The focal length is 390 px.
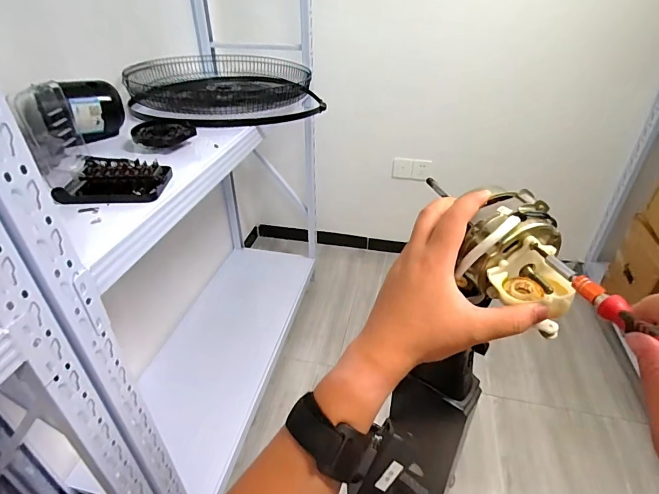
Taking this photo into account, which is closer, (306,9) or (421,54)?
(306,9)

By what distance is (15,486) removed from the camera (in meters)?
0.88

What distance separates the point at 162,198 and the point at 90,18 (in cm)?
73.6

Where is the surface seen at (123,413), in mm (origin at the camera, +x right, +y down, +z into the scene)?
(-316, 257, 600)

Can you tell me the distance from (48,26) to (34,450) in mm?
970

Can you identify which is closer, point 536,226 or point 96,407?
point 536,226

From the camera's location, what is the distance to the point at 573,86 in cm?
155.9

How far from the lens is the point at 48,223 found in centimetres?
43.8

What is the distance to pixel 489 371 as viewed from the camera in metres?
1.48

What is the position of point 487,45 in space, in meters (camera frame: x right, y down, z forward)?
(0.648, -0.827, 1.600)

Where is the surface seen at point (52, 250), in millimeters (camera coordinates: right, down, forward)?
(-318, 4, 449)

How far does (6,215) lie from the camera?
15.83 inches

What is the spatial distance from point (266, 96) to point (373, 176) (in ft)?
2.48

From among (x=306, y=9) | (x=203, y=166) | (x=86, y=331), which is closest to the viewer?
(x=86, y=331)

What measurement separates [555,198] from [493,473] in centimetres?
120.3

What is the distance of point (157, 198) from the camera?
0.65 metres

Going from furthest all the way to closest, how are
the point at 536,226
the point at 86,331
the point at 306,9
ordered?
the point at 306,9 > the point at 86,331 > the point at 536,226

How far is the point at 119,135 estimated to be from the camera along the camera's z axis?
907 mm

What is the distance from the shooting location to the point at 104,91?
85.6 cm

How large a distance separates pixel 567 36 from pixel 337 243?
1.24 metres

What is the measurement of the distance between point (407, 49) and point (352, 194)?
63.5 centimetres

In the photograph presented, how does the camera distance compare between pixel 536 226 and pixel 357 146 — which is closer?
pixel 536 226

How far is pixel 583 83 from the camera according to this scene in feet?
5.05
